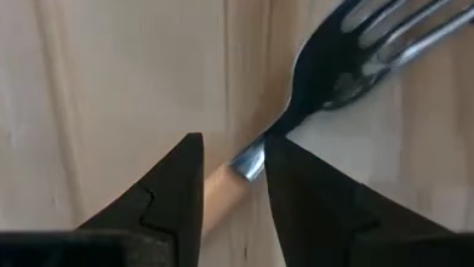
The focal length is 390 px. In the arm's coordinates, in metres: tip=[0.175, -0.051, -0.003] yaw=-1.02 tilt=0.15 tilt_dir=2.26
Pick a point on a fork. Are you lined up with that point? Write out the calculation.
Fork: at (354, 51)
Going straight down, the gripper lands at: (239, 128)
Offset right in the image: about 0.031 m
Offset up in the image: about 0.027 m
Image right, in the arm's axes = (cos(yaw), sin(yaw)) = (cos(-1.02), sin(-1.02)) = (0.523, -0.852)
Image up, in the arm's axes = (-sin(yaw), cos(yaw)) = (0.852, 0.523)
Move = offset right * image right + offset up * image up = 0.031 * (0.523, -0.852) + 0.027 * (0.852, 0.523) = (0.039, -0.012) m
Target = tip + move = (0.175, -0.051) + (0.039, -0.012) = (0.214, -0.063) m
Length of the move = sqrt(0.039^2 + (-0.012)^2) = 0.041 m
Lined up (within 0.02 m)? 0.041 >= 0.02, so no
